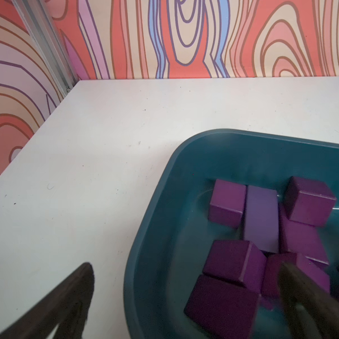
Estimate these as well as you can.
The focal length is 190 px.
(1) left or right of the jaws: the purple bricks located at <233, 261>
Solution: The purple bricks located at <233, 261>? right.
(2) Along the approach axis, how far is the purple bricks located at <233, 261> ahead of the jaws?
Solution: Roughly 0.036 metres.
